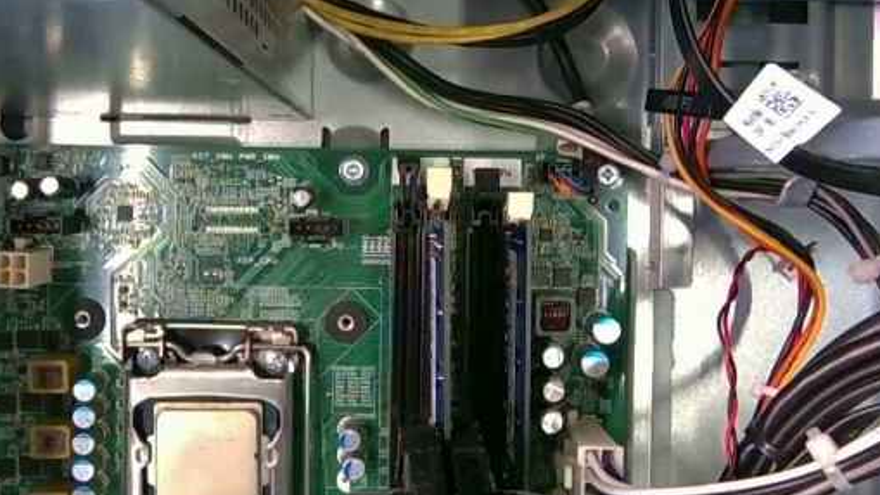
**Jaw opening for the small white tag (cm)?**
~1.3 centimetres.

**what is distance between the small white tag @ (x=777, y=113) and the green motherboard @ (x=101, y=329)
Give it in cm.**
~17.5 centimetres.

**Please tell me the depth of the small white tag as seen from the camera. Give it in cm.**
~11.8 centimetres.

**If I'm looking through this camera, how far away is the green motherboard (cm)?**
~19.2 centimetres.

